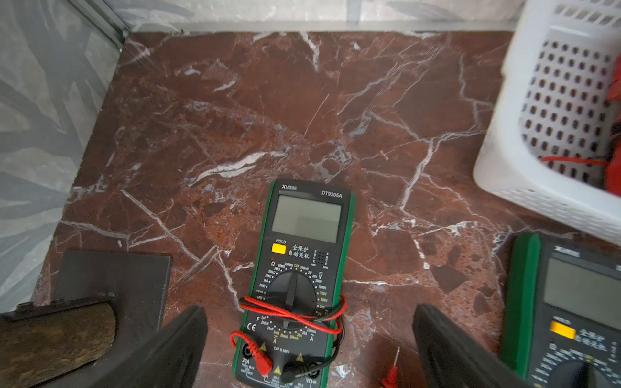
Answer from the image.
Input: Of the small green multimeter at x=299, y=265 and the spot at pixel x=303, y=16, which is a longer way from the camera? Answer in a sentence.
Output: Checking the small green multimeter at x=299, y=265 against the spot at pixel x=303, y=16, the farther from the camera turns out to be the spot at pixel x=303, y=16.
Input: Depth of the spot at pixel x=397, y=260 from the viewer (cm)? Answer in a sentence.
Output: The estimated depth of the spot at pixel x=397, y=260 from the camera is 21.5 cm.
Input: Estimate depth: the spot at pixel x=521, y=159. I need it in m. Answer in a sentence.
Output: The spot at pixel x=521, y=159 appears at a camera distance of 0.123 m.
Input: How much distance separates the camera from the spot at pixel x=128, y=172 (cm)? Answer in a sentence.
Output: The distance between the lens and the spot at pixel x=128, y=172 is 28.1 cm.
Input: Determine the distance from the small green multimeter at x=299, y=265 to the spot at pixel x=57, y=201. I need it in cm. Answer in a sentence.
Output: Between the small green multimeter at x=299, y=265 and the spot at pixel x=57, y=201, the distance is 34.2 cm.
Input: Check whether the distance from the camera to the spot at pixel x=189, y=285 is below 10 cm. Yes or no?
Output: No.
